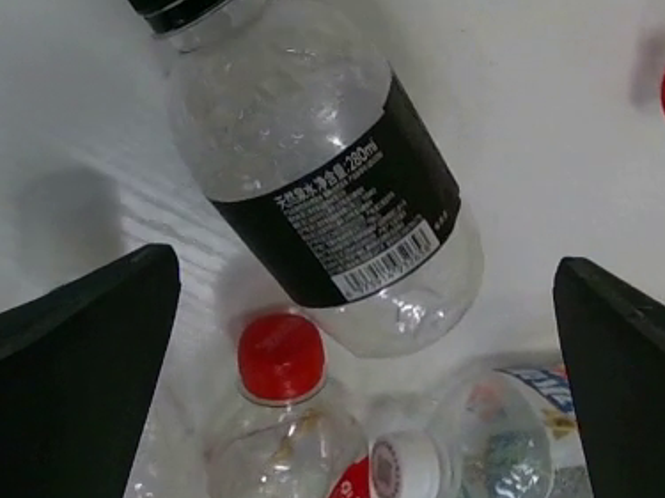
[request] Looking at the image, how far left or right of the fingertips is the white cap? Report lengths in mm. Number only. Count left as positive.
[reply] -11
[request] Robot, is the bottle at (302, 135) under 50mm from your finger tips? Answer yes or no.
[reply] Yes.
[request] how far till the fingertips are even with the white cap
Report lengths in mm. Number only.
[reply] 12
